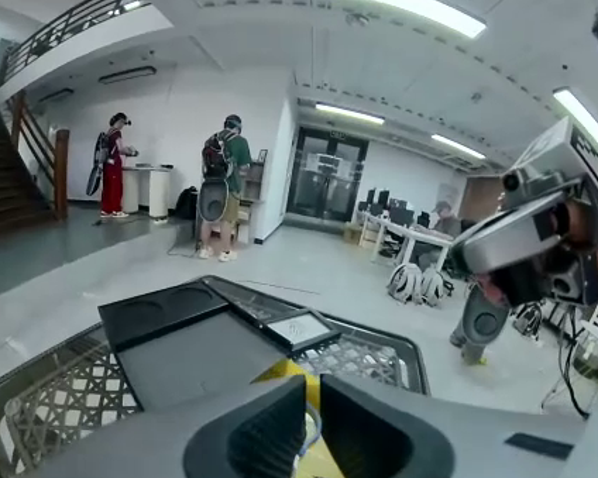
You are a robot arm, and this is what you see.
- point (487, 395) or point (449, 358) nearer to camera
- That's point (487, 395).
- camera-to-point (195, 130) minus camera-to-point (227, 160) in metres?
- 0.89 metres, approximately.
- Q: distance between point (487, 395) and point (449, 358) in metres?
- Around 0.39 metres, point to point.
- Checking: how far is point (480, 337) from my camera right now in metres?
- It's roughly 0.96 metres from the lens.
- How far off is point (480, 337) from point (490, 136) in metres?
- ~3.66 metres
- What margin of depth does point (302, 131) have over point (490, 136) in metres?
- Just about 1.79 metres.
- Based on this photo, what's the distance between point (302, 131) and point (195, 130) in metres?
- 2.40 metres
